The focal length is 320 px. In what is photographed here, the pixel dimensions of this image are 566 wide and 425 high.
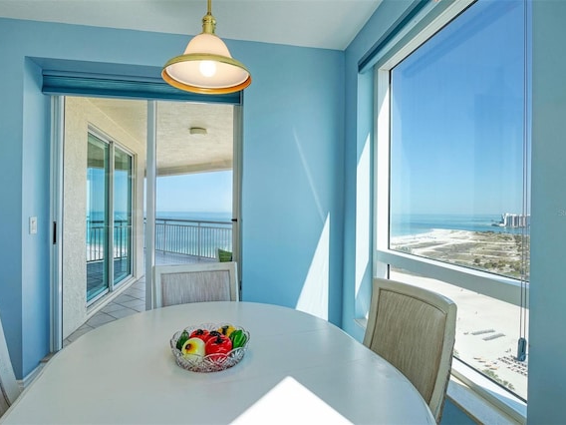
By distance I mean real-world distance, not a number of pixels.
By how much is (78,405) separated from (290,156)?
2090 mm

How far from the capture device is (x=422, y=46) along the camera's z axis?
1985 mm

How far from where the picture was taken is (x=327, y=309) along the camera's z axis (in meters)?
2.64

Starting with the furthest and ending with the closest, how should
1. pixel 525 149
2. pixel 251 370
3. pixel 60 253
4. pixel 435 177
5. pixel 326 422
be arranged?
pixel 60 253 > pixel 435 177 > pixel 525 149 > pixel 251 370 > pixel 326 422

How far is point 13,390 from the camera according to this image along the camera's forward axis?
1.06m

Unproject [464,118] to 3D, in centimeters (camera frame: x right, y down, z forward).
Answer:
(91, -47, 162)

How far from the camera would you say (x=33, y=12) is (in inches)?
82.3

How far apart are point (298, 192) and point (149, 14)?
1608 millimetres

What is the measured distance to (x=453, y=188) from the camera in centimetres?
168

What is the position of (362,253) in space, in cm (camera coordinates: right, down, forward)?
(60, 31, 244)

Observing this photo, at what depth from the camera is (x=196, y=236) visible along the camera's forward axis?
285 cm

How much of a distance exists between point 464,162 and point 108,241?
2.96 meters

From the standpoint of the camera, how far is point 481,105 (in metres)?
1.52

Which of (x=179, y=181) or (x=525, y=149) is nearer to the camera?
(x=525, y=149)

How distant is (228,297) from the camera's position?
1.91 m

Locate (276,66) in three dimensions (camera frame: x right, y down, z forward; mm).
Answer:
(-53, -1156, 2539)

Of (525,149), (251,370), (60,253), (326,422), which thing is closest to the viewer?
(326,422)

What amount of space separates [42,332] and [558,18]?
11.2 feet

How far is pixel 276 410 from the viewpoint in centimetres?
79

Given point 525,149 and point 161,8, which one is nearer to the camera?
point 525,149

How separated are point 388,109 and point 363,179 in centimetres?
54

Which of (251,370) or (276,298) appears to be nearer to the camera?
(251,370)

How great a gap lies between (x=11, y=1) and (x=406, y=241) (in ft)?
9.70
